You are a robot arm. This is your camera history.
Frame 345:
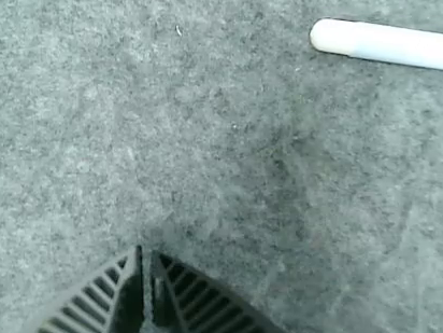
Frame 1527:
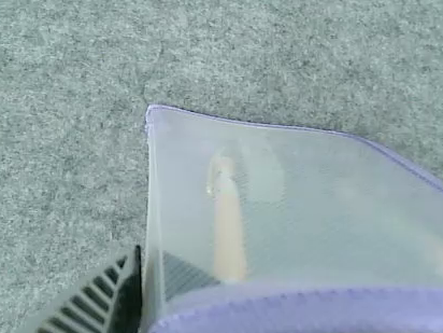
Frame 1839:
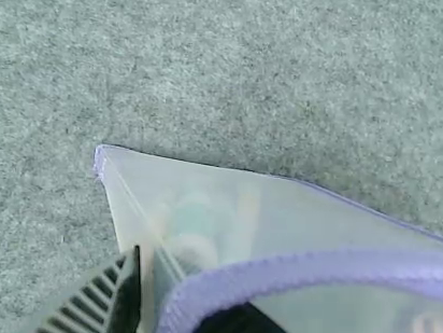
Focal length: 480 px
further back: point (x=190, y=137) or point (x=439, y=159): point (x=439, y=159)
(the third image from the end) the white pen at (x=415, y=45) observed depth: 0.180m
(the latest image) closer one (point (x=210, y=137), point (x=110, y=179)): point (x=110, y=179)
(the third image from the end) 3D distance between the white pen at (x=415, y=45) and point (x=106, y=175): 0.117m
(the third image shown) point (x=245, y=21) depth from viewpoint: 0.337m
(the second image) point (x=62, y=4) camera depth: 0.291m
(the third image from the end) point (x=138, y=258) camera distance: 0.128m
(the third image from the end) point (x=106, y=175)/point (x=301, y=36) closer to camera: point (x=106, y=175)
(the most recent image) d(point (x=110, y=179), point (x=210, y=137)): 0.075m
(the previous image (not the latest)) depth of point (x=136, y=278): 0.123m
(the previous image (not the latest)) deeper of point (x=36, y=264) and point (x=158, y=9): point (x=158, y=9)
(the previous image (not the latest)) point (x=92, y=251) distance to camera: 0.260m
